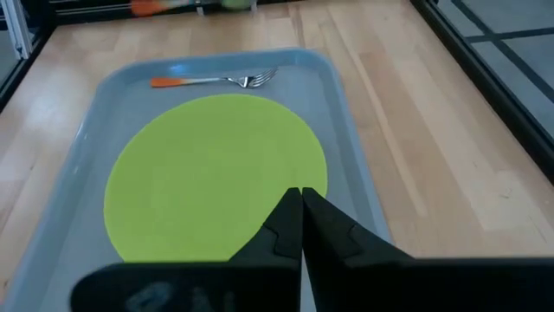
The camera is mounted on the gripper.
Given the fork at (252,81) and the spot at pixel (111,217), the farther one from the lens is the fork at (252,81).
Given the spot at pixel (196,47) and the spot at pixel (370,138), the farther one from the lens is the spot at pixel (196,47).
Given the spot at pixel (74,74) and the spot at pixel (531,227), the farther one from the lens is the spot at pixel (74,74).
Straight-line distance, the spot at pixel (74,74) to the fork at (252,81): 30.8 centimetres.
